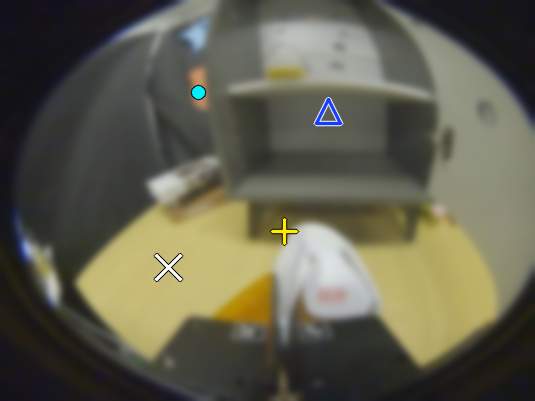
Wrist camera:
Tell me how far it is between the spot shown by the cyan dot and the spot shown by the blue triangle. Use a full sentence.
distance from the spot shown by the cyan dot to the spot shown by the blue triangle is roughly 0.588 metres

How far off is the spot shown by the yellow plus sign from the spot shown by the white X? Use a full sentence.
Measured in 3D, the distance from the spot shown by the white X to the spot shown by the yellow plus sign is 0.266 metres.

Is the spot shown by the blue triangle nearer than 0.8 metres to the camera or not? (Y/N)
Y

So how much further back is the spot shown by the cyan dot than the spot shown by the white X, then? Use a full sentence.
The depth of the spot shown by the cyan dot exceeds that of the spot shown by the white X by 0.326 metres.

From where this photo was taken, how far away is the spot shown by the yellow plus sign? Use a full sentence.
Looking through the camera, the spot shown by the yellow plus sign is about 0.390 metres away.

